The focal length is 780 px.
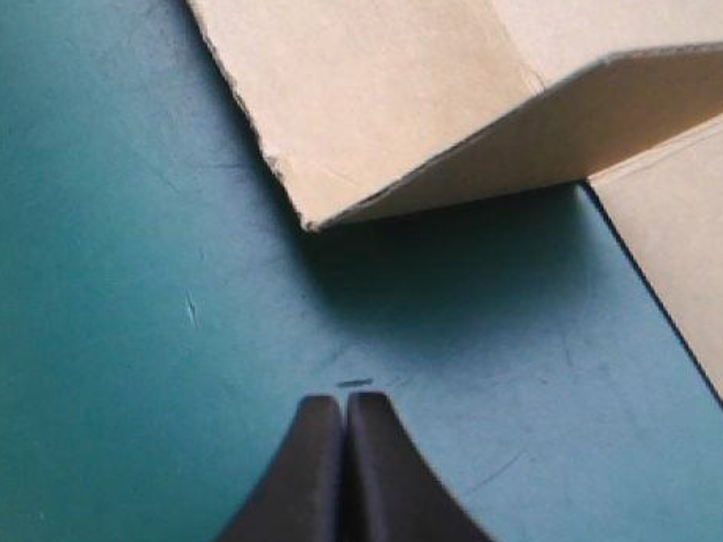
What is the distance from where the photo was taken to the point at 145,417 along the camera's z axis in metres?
0.217

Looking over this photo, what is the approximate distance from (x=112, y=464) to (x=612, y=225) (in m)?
0.158

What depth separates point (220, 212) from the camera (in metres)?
0.235

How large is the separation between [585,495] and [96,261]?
0.153 m

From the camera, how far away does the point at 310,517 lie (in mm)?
83

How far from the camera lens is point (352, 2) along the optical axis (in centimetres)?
25.6

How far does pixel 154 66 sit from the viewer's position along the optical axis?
251 mm

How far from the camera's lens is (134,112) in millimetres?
246

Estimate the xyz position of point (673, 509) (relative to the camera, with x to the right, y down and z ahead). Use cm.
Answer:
(8.1, 6.2, 20.8)

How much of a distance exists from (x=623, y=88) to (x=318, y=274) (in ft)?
0.367

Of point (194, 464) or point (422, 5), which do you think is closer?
point (194, 464)

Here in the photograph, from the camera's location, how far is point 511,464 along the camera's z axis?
0.212 m

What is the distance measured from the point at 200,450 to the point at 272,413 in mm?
22

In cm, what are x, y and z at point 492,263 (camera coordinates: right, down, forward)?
(3.8, -0.2, 22.9)

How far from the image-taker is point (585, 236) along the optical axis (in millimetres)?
231

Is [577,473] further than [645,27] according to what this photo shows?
No

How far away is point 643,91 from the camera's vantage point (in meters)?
0.146

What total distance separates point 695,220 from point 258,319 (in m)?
0.131

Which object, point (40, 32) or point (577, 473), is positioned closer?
point (577, 473)

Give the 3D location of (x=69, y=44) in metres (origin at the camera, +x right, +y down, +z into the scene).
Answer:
(-0.096, -0.075, 0.254)

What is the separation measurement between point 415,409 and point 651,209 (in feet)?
0.300
